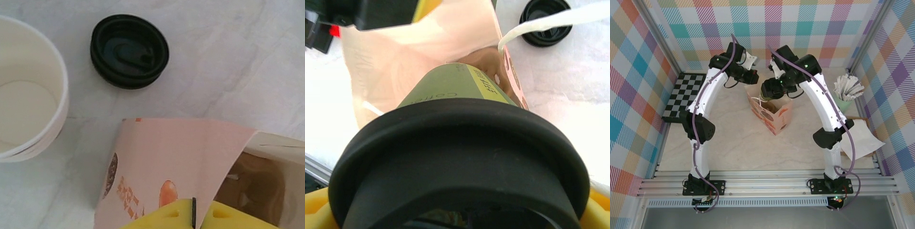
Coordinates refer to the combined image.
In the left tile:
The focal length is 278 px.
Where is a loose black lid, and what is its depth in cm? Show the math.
Pixel: (129, 51)
Endpoints: (94, 29), (160, 73)
Size in pixels = √((160 − 94)² + (73 − 29)²) = 79 px
True size ≈ 8.8 cm
Depth = focal length × true size ÷ size in pixels = 278 × 8.8 ÷ 79 = 31.0 cm
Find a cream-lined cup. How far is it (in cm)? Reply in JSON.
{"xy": [15, 88], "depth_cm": 25.5}
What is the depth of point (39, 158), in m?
0.297
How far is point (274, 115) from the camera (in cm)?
41.6
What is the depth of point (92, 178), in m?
0.313
